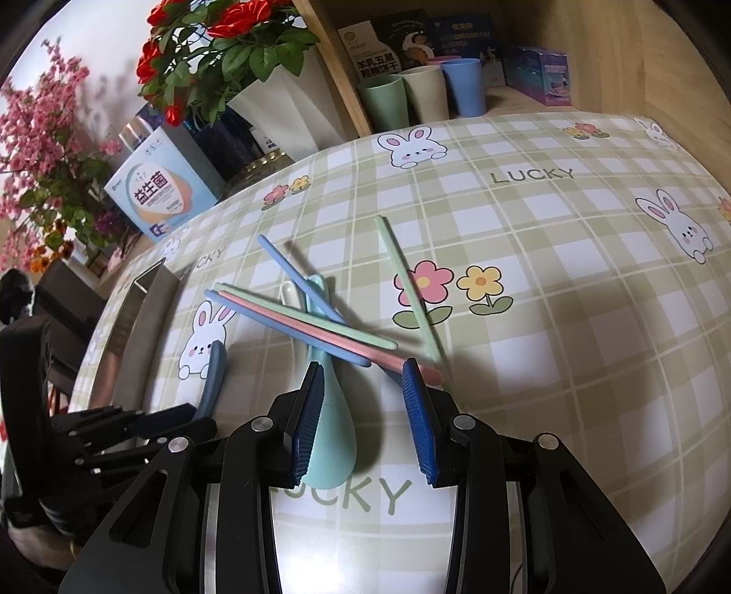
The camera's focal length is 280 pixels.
**Is the flower vase @ 274,91 more distant from the camera than 680 mm? Reply YES or NO.**
NO

**Is it the case that the spot at pixel 197,362 is closer to the camera than the spot at pixel 142,182? Reply YES or NO.**
YES

**I'd like the distance from the camera to the spot at pixel 169,134. Give it in millimetres.**
395 mm

**Compared with the spot at pixel 357,515, is the spot at pixel 241,122 farther from the camera? Reply YES or NO.**
YES

**How far back from the lens is the spot at pixel 297,498 in millimetres?**
132 mm

**Find the depth of the spot at pixel 277,284. Give it in millimetres.**
246 mm

**Could you work out the distance between the flower vase @ 274,91 and the spot at pixel 142,182 in millimetres?**
416 mm

**From the spot at pixel 297,498, how far is the spot at pixel 277,284 in millimetres?**
177 mm

